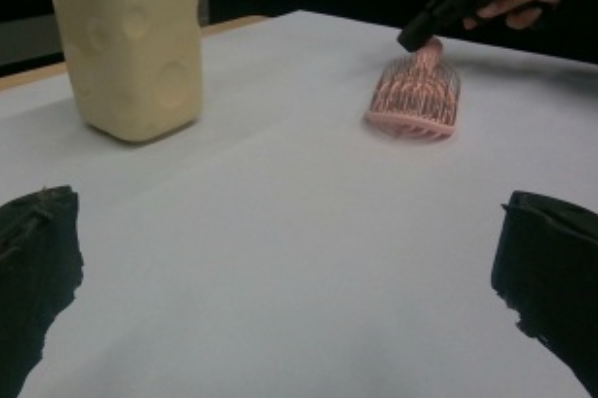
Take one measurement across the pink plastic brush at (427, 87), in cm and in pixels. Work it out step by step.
Actual span ~ 6.6 cm
Endpoints: (380, 81), (458, 92)
Apparent span = sqrt((458 - 380)**2 + (92 - 81)**2) = 79 px
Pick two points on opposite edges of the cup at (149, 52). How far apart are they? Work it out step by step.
Actual span ~ 9.8 cm
Endpoints: (65, 57), (200, 50)
Apparent span = sqrt((200 - 65)**2 + (57 - 50)**2) = 135 px
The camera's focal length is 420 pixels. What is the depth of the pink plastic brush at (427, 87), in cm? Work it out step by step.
Depth = focal length * actual span / apparent span = 420 * 6.6 / 79 = 35.1 cm
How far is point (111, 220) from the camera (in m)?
0.244
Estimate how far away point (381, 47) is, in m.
0.547
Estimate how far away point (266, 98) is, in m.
0.401
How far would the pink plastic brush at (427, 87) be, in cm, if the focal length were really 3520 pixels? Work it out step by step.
Depth = focal length * actual span / apparent span = 3520 * 6.6 / 79 = 294.1 cm
